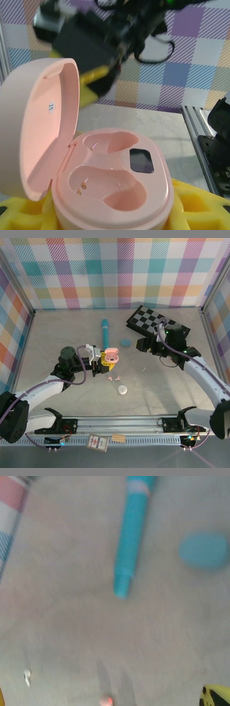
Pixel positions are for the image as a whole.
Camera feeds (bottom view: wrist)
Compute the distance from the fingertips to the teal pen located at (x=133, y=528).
31.5 cm
